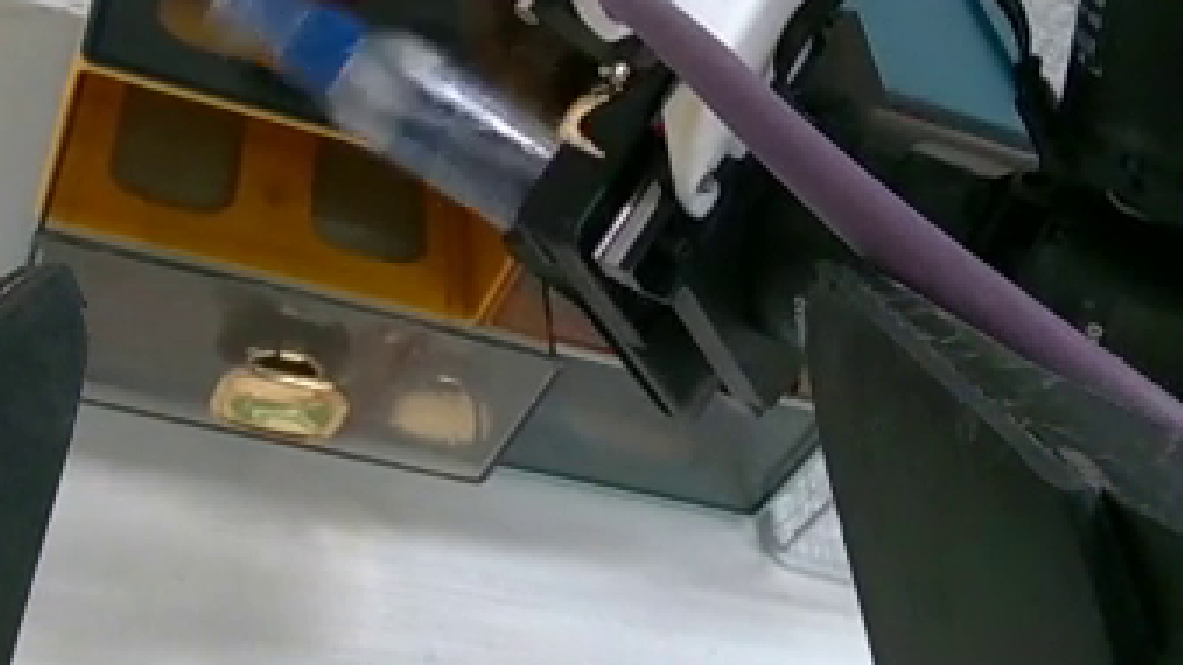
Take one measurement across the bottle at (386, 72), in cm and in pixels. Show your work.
True span ~ 3.2 cm
Opposite edges: (347, 132), (411, 35)
Span in the image = sqrt((411 - 347)**2 + (132 - 35)**2) = 116 px
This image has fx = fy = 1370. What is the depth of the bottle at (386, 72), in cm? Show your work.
Distance from the camera = focal length * true span / span in the image = 1370 * 3.2 / 116 = 37.8 cm
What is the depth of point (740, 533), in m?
0.595
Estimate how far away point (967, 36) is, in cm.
49.9
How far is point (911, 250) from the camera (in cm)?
15.9
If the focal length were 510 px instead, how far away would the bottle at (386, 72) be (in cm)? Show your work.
Distance from the camera = focal length * true span / span in the image = 510 * 3.2 / 116 = 14.1 cm
